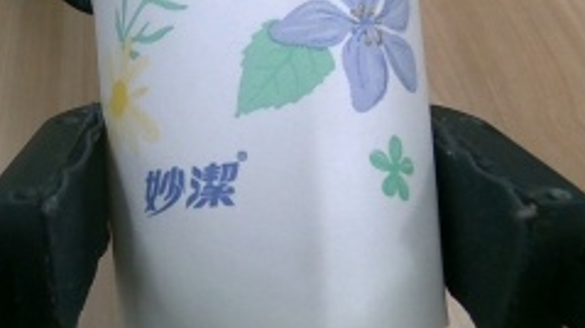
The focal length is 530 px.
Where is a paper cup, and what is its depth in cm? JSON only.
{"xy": [277, 255], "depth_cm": 7.0}
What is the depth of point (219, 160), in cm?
7.2
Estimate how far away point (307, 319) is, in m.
0.069
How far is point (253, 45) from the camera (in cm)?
7.2
